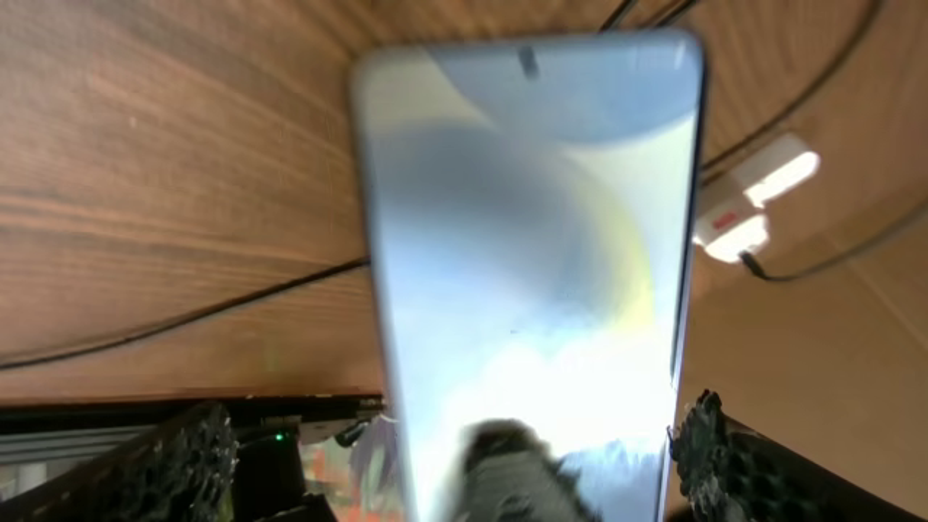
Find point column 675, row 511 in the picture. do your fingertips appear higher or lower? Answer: In the picture, the fingertips appear higher than point column 675, row 511.
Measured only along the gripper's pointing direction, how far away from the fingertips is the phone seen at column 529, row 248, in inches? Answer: The phone seen at column 529, row 248 is 1.0 in ahead.
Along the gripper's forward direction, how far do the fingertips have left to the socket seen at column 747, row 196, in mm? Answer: 291 mm in the pointing direction.
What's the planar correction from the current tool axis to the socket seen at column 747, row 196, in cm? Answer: Move 22.7 cm to the right and 4.6 cm down.
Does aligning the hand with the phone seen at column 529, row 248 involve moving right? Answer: yes
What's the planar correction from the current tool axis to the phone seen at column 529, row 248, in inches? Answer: The sideways and vertical offset from the gripper's axis to the phone seen at column 529, row 248 is 0.6 in to the right and 1.1 in up.
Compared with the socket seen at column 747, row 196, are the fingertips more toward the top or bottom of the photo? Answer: The fingertips are nearer the bottom of the photo than the socket seen at column 747, row 196.
